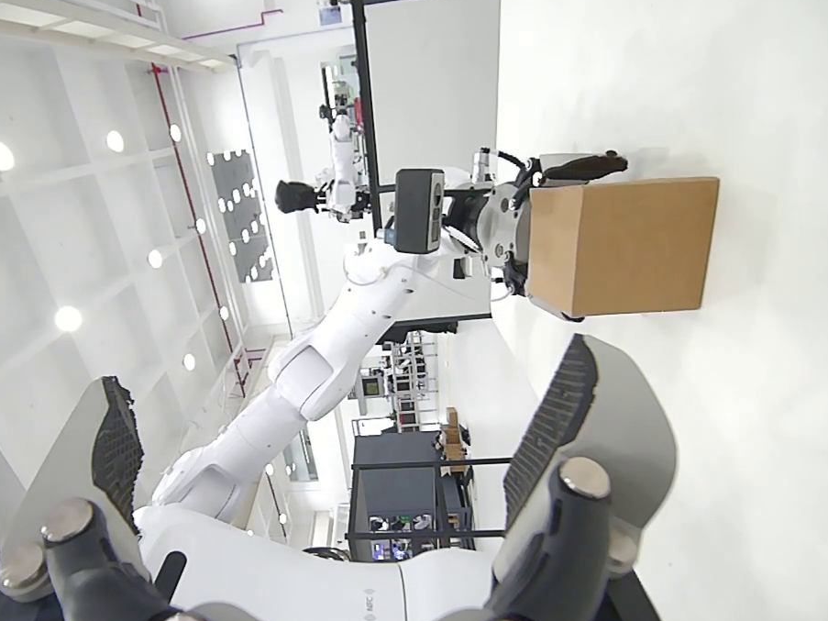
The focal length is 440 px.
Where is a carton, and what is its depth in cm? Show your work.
Pixel: (626, 243)
Edge pixels: (620, 181), (628, 314)
Size in the image = √((628 - 620)² + (314 - 181)²) = 133 px
Actual size ≈ 8.4 cm
Distance from the camera = focal length · actual size / size in the image = 440 · 8.4 / 133 = 27.8 cm
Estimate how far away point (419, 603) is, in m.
0.475
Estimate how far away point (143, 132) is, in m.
5.822
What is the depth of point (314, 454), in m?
6.549
